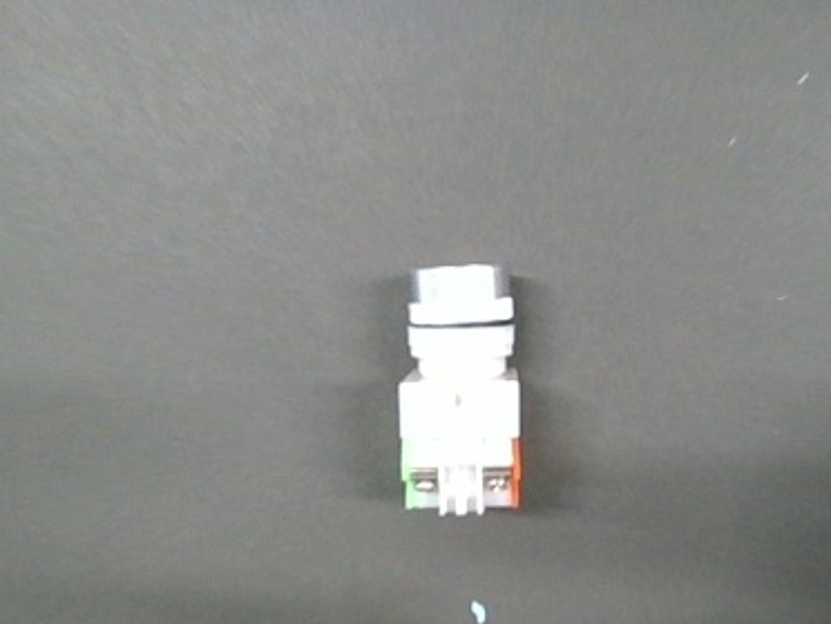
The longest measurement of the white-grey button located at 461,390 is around 6.3 centimetres.
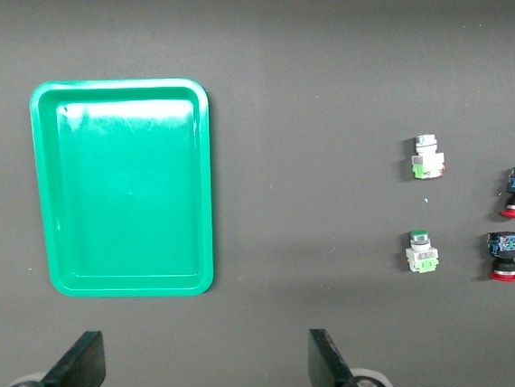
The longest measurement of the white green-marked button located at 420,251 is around 6.4 centimetres.
